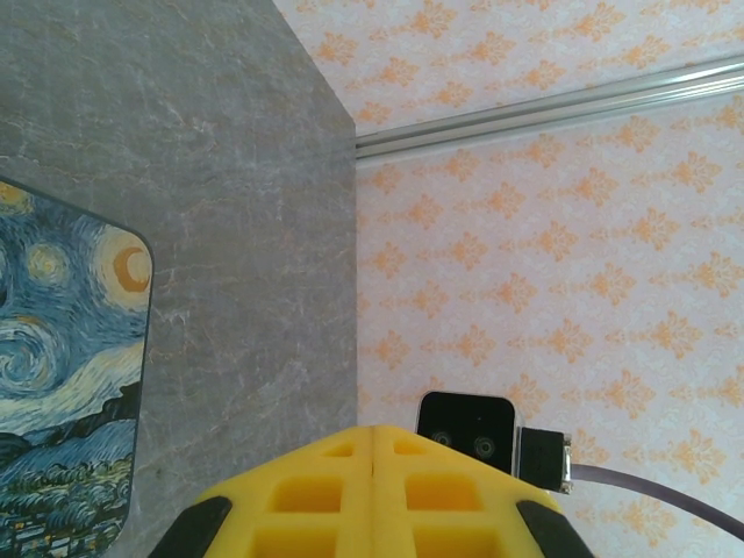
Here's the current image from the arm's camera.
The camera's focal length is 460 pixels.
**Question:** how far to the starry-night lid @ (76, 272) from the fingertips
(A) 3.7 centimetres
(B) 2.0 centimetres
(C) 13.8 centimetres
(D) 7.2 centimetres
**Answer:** C

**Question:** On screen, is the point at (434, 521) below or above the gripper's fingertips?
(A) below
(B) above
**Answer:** A

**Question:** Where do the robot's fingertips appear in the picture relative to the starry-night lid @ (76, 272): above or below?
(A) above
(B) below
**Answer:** B

